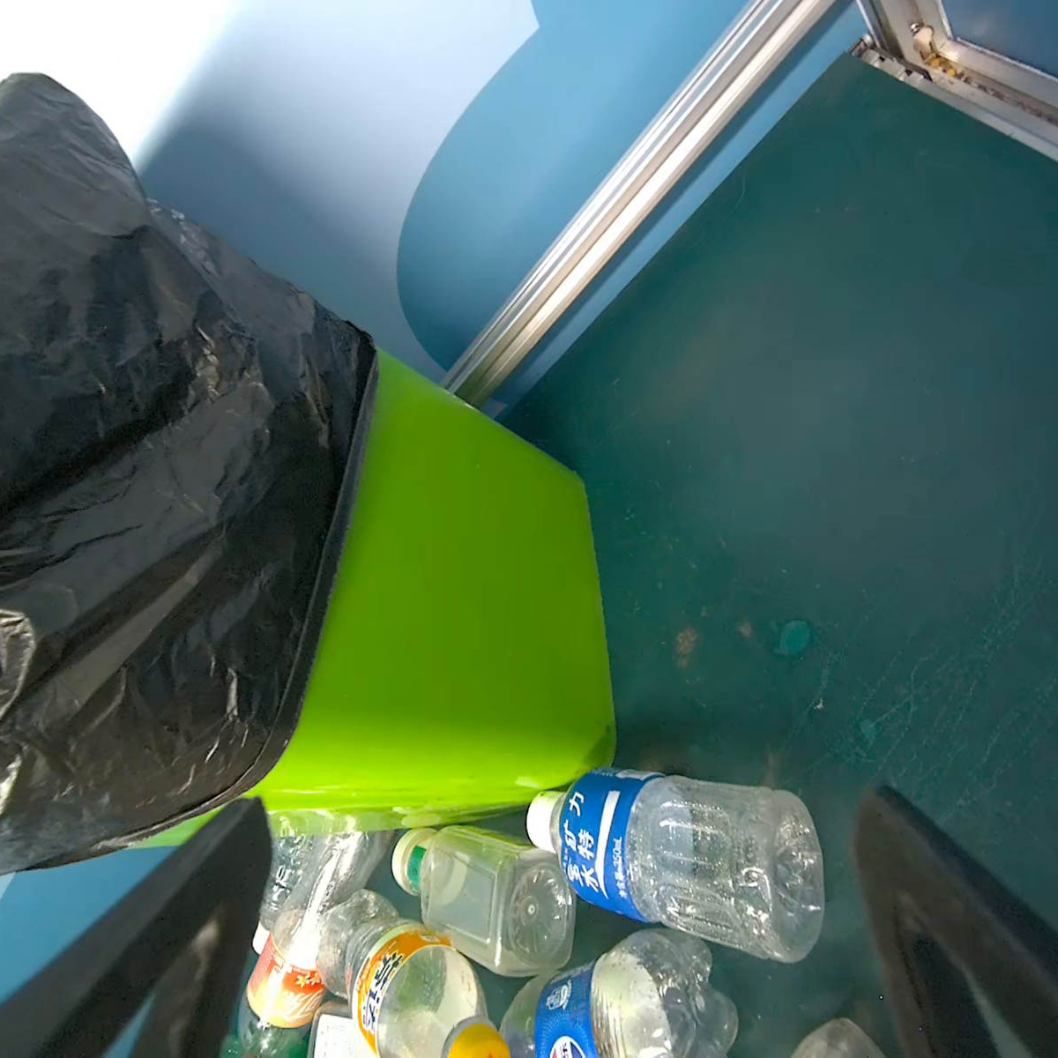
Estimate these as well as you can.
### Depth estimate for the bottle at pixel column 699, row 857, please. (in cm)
roughly 26cm

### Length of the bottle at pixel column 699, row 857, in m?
roughly 0.16m

